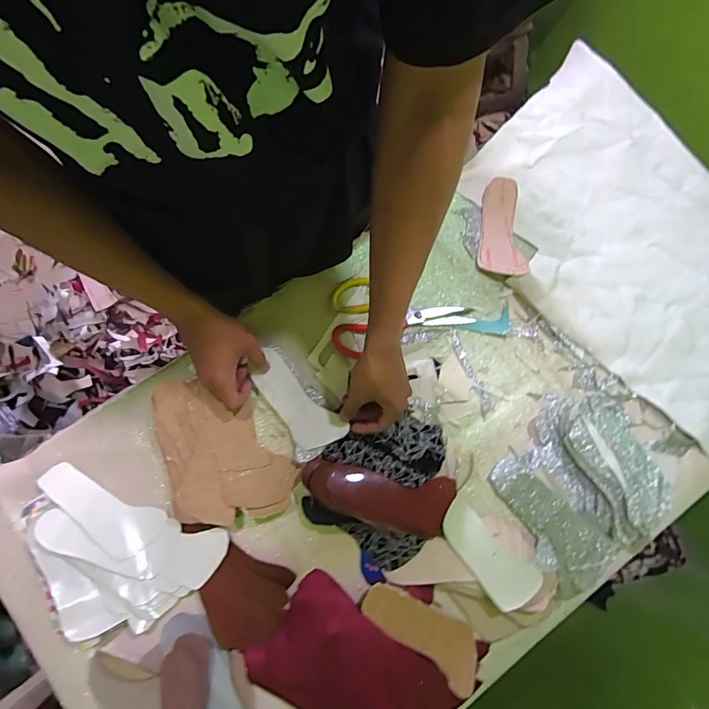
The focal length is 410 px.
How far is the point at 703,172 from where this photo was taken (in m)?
0.656

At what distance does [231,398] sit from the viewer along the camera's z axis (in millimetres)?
528

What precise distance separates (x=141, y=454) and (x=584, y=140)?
0.845 metres

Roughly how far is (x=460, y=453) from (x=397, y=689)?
0.293 metres

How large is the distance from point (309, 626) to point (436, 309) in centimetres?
46.2

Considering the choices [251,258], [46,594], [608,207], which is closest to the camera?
[251,258]

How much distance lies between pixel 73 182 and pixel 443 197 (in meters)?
0.345

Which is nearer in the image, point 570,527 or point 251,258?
point 251,258

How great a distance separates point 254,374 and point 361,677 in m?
0.398

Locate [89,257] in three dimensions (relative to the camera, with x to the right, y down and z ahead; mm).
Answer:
(-265, -96, 410)

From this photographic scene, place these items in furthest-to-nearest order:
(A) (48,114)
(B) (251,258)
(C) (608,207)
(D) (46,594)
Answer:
1. (C) (608,207)
2. (D) (46,594)
3. (B) (251,258)
4. (A) (48,114)

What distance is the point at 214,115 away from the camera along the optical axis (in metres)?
0.255

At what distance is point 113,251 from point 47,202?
0.219 feet

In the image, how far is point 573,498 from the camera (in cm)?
57.3

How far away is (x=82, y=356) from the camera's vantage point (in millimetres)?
1309

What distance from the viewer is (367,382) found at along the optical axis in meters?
0.487

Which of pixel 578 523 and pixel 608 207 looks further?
pixel 608 207

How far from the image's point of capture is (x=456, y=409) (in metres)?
0.595

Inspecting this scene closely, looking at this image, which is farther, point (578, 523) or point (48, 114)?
point (578, 523)

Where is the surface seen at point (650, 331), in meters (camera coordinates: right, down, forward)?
(0.447, -0.035, 0.621)

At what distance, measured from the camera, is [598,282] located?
0.645 meters

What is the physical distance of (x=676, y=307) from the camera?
637 millimetres

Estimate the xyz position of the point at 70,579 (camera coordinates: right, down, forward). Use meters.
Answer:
(-0.340, 0.270, 0.493)
